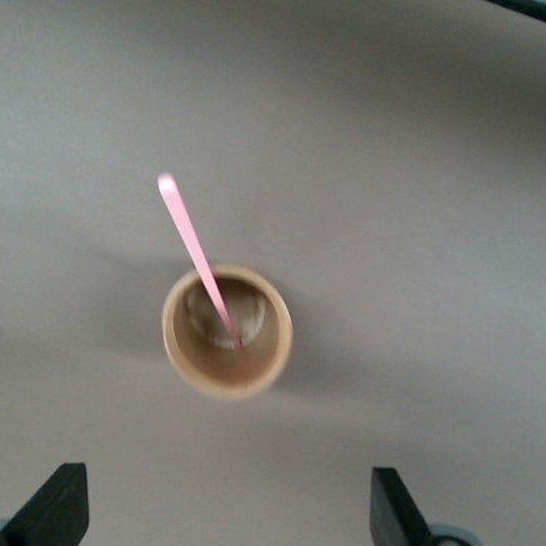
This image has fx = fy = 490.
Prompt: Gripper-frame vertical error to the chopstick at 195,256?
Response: Up by 7.2 centimetres.

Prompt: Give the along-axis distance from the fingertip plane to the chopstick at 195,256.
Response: About 11.8 centimetres.

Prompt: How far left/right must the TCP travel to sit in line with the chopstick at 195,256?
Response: Left by 2.8 centimetres.

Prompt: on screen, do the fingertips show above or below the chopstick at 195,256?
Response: Below.

